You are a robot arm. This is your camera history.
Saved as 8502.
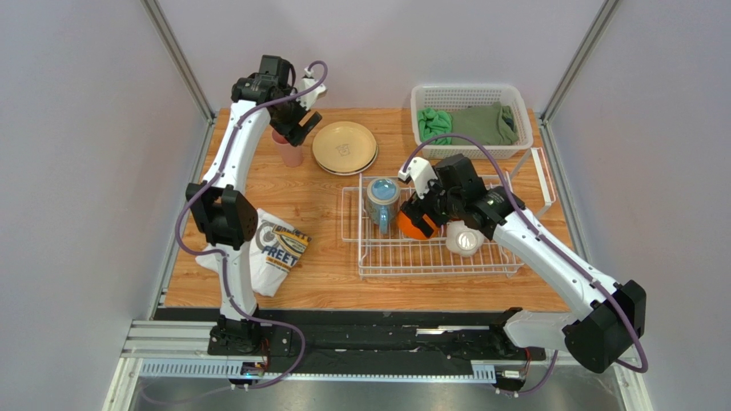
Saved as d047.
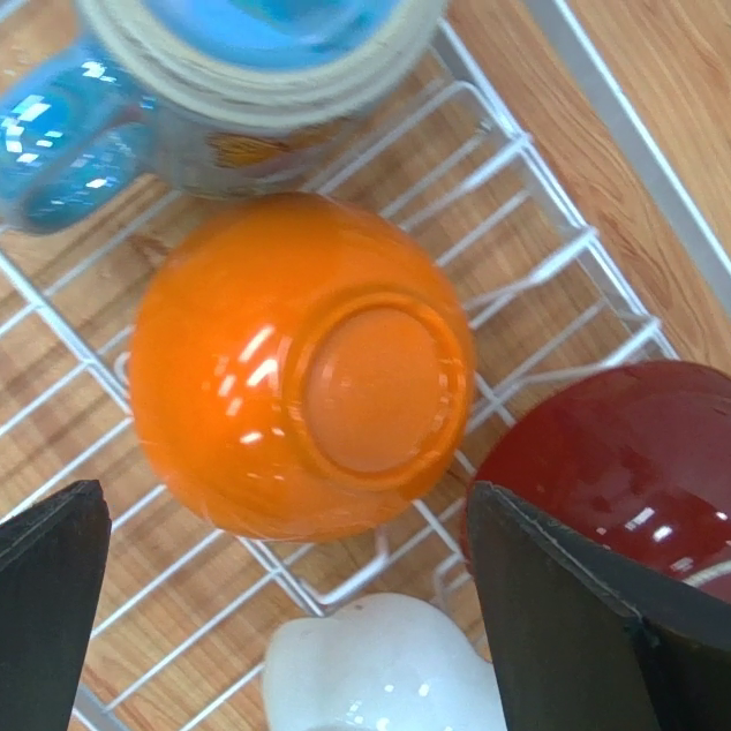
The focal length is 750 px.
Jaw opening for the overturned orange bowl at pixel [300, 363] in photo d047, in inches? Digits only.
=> 4.1
